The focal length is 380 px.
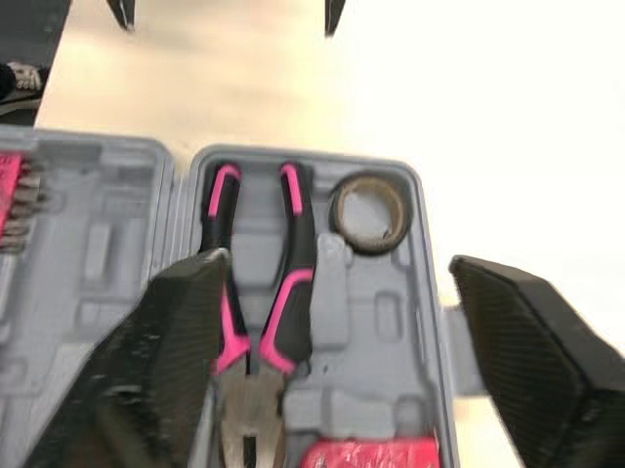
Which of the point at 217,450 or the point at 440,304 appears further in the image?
the point at 440,304

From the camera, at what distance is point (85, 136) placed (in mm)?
178

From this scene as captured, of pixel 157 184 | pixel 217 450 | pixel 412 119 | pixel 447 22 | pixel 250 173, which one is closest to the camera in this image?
pixel 217 450

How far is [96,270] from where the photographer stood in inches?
6.40

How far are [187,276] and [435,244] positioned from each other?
163 millimetres

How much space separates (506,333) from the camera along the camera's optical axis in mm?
73

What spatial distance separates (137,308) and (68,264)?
120 millimetres

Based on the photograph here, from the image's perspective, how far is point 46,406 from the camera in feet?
0.455

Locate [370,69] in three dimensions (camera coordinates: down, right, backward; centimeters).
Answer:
(-11.0, 3.7, -24.8)

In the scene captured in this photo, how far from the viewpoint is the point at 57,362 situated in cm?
14.4

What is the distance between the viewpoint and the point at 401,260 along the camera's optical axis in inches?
7.67

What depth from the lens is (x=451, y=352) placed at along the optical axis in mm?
173

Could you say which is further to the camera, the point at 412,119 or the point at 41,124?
the point at 412,119

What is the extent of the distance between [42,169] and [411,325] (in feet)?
0.622

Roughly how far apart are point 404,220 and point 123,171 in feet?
0.462

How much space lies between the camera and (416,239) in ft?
0.640

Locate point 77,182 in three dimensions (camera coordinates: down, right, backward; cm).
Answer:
(-2.6, -11.1, -17.8)

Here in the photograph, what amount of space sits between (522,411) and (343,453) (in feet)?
0.342

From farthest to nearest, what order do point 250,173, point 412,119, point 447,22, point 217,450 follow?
point 447,22
point 412,119
point 250,173
point 217,450

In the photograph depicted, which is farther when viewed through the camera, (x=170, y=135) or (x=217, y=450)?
(x=170, y=135)

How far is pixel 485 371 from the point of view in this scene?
8.3cm

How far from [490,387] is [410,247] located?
119mm

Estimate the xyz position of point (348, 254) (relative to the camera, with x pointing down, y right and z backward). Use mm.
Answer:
(9, 17, -190)
